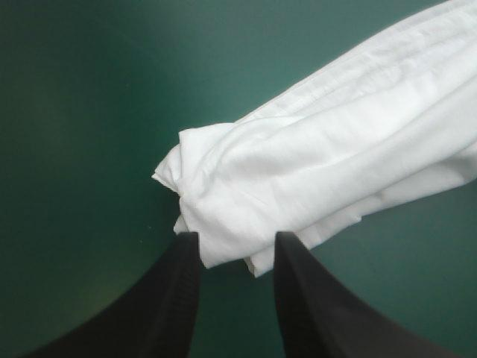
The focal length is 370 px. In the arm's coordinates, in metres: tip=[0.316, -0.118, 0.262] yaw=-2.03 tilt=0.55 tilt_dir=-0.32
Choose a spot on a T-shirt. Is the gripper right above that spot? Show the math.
T-shirt: at (335, 149)
Going straight down, the gripper lands at: (255, 242)
Gap right in the image ~ 0.062 m
Gap up in the image ~ 0.065 m
Image right, in the arm's axes = (cos(yaw), sin(yaw)) = (cos(-2.03), sin(-2.03)) = (-0.443, -0.896)
Image up, in the arm's axes = (-sin(yaw), cos(yaw)) = (0.896, -0.443)
Move = gap right * image right + gap up * image up = 0.062 * (-0.443, -0.896) + 0.065 * (0.896, -0.443) = (0.031, -0.084) m
Goal = tip + move = (0.316, -0.118) + (0.031, -0.084) = (0.347, -0.202) m
Distance to move = sqrt(0.031**2 + (-0.084)**2) = 0.090 m
Lined up (within 0.02 m)? 0.090 >= 0.02, so no
